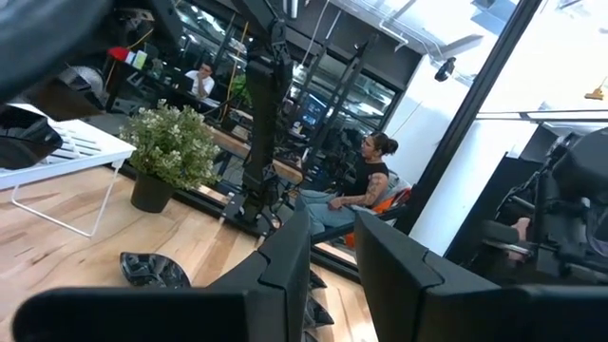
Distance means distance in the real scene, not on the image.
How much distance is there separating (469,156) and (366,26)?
211.5 centimetres

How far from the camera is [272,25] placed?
53.8 cm

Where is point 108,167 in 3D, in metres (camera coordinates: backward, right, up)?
(-0.730, -0.471, 0.016)

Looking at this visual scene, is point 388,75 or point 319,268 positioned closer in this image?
point 319,268

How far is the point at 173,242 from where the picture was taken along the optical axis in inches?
22.23

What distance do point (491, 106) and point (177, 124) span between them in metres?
4.034

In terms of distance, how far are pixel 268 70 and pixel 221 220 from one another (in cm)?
38.2

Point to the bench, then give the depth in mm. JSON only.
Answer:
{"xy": [169, 237], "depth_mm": 580}

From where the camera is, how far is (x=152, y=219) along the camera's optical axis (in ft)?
1.980

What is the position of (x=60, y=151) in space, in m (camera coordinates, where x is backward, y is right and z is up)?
(-0.345, -0.278, 0.026)

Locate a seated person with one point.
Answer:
(366, 185)

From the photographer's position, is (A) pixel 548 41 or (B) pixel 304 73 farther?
(B) pixel 304 73

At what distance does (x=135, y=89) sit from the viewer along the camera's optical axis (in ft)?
12.054

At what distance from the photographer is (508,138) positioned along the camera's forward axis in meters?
3.521

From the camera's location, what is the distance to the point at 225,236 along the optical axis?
69.5 cm

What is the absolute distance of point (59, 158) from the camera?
326 mm

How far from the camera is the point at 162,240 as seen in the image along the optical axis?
1.817 feet

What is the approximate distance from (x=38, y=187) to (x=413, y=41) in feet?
14.024

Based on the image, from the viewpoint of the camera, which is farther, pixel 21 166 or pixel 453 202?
pixel 453 202

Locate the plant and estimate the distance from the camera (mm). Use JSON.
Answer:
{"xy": [172, 146], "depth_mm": 562}
